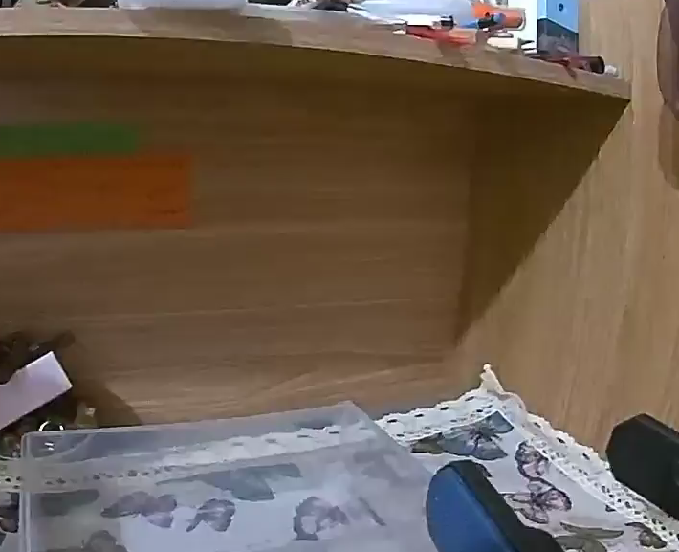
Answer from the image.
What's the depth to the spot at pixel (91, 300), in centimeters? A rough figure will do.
roughly 47 cm
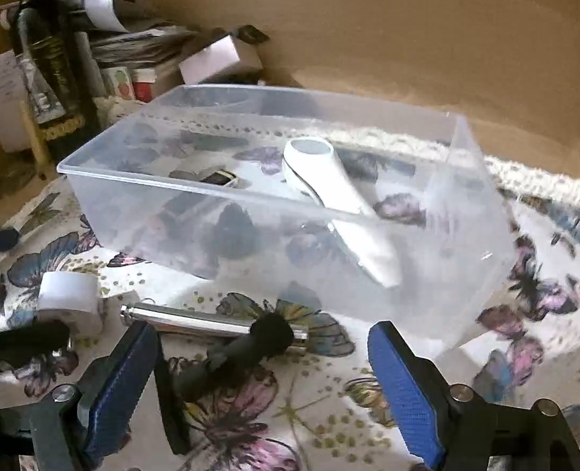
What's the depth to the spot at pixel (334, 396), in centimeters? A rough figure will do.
roughly 14 cm
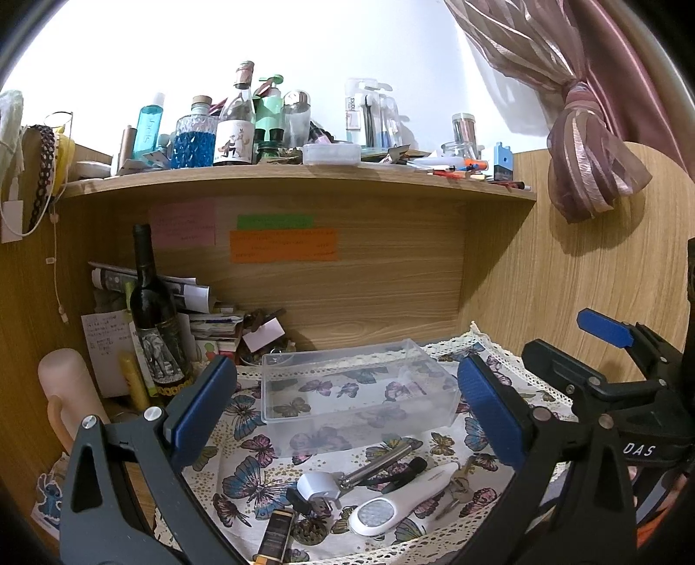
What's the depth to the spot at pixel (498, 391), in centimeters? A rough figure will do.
roughly 8 cm
